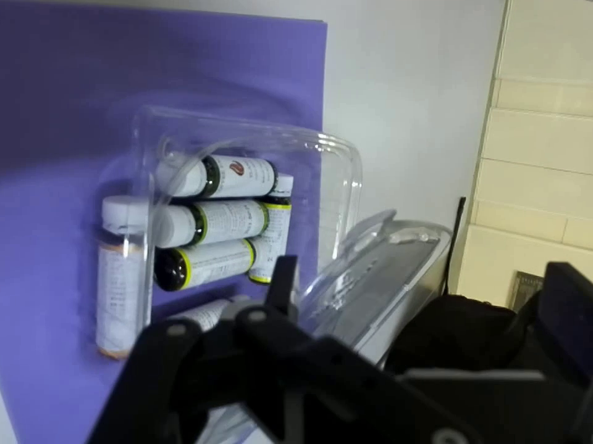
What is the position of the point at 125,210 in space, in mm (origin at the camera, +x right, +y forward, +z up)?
(-77, 212, 5)

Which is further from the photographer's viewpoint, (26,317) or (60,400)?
(60,400)

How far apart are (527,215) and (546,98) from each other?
1.084 metres

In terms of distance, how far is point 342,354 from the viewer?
93mm

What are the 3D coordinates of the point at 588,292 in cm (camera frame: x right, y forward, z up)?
(8.5, 12.5, -2.1)

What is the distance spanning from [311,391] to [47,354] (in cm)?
17.9

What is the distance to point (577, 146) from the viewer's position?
3700 millimetres

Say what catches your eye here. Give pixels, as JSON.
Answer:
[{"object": "clear plastic clamshell", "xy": [353, 179]}]

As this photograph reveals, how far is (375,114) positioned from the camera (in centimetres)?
46.4

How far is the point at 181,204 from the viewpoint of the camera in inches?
9.64

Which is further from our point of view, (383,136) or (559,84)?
(559,84)

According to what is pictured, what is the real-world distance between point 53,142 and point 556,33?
4.246m

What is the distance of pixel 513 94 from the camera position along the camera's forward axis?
12.560 ft

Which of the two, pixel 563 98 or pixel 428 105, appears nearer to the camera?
pixel 428 105

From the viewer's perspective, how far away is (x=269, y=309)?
0.391 ft

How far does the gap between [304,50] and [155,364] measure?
28.2 cm

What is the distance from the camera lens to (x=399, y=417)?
7.3 centimetres

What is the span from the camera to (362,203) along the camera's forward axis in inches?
19.26
